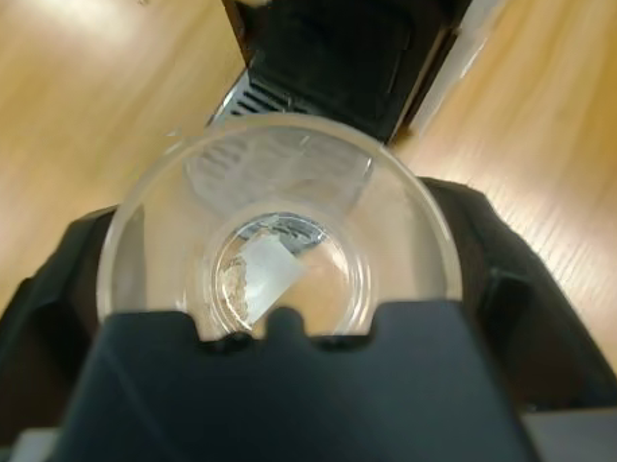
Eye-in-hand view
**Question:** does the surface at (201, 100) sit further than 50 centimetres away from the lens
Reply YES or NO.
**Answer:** NO

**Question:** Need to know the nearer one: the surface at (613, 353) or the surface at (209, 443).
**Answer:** the surface at (209, 443)

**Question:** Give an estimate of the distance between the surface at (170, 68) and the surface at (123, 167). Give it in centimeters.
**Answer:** 6.6 centimetres

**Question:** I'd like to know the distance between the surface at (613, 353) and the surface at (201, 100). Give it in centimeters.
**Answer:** 25.1 centimetres

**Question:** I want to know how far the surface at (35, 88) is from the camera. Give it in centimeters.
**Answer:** 23.1 centimetres

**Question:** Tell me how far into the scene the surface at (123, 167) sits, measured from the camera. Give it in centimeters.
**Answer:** 22.2 centimetres

